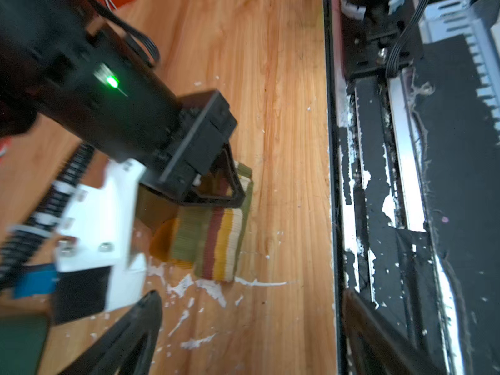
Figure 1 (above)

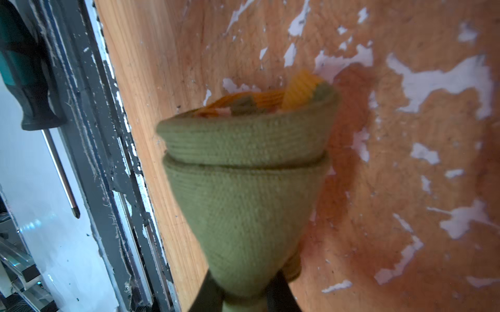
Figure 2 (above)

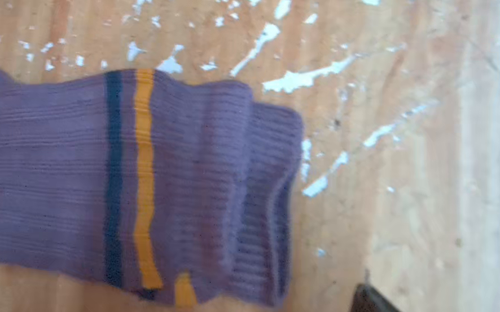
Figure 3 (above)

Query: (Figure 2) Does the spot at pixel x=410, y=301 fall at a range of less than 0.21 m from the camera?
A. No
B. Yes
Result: B
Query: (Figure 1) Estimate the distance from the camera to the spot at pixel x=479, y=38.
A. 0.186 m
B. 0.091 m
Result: A
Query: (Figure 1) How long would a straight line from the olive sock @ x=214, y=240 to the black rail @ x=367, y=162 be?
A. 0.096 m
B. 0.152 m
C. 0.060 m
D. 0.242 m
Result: B
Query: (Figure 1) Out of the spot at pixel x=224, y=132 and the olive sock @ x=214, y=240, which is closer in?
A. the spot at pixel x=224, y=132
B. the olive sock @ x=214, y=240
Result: A
